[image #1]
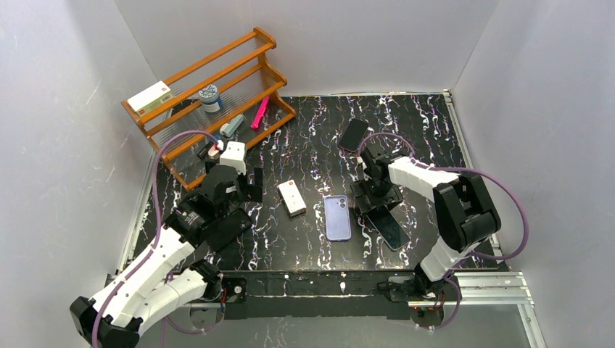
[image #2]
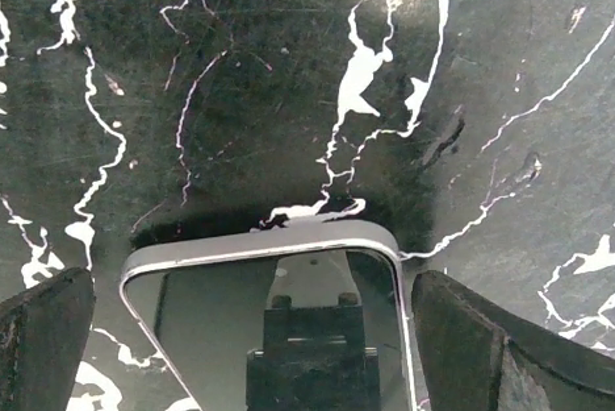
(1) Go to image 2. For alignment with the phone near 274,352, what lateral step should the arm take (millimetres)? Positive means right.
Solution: +6
